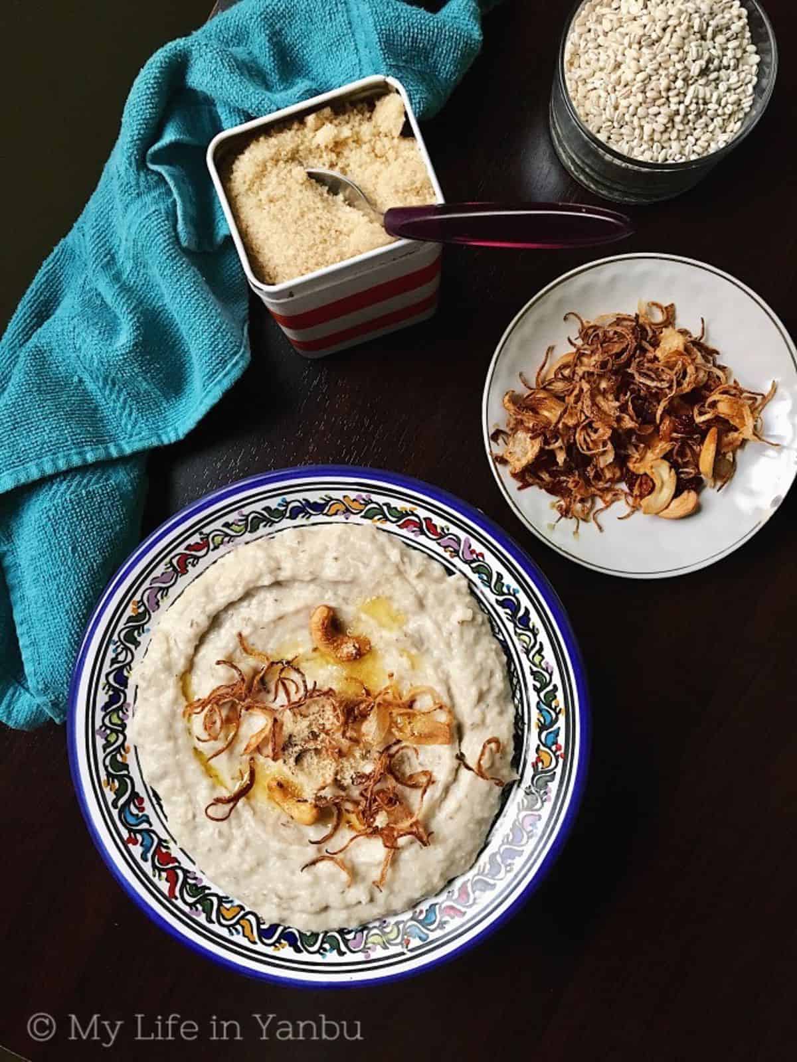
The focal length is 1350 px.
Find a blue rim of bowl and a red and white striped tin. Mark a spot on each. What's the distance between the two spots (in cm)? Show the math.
Blue rim of bowl: pixel (479, 525), depth ≈ 55.3 cm
Red and white striped tin: pixel (352, 279), depth ≈ 52.6 cm
Gap across the image ≈ 10.8 cm
Depth gap = 55.3 − 52.6 = 2.7 cm
Distance = √(gap across the image² + depth gap²) = √(10.8² + 2.7²) = 11.1 cm
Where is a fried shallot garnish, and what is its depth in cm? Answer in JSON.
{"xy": [629, 419], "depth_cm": 57.4}
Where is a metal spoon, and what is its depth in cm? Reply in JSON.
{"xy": [489, 220], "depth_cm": 51.8}
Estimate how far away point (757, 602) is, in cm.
59.4
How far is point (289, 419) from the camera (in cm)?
59.8
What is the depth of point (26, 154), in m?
0.72
